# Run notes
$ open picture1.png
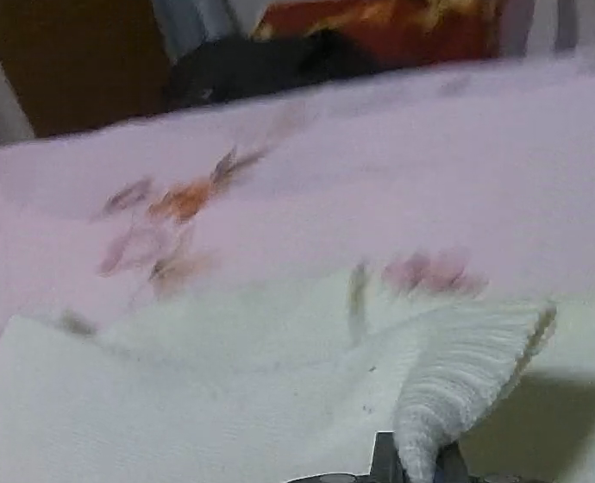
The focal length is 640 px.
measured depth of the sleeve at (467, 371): 15 cm
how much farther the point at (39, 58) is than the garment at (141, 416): 207 cm
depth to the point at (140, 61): 220 cm
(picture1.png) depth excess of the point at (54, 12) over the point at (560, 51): 107 cm
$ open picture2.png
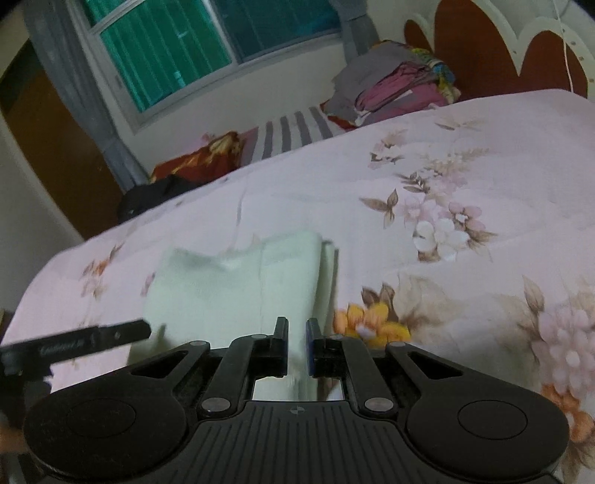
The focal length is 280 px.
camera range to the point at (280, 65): 151 cm
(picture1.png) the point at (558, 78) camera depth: 42 cm
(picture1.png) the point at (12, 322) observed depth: 42 cm
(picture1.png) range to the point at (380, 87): 51 cm
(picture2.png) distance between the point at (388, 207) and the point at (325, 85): 170 cm
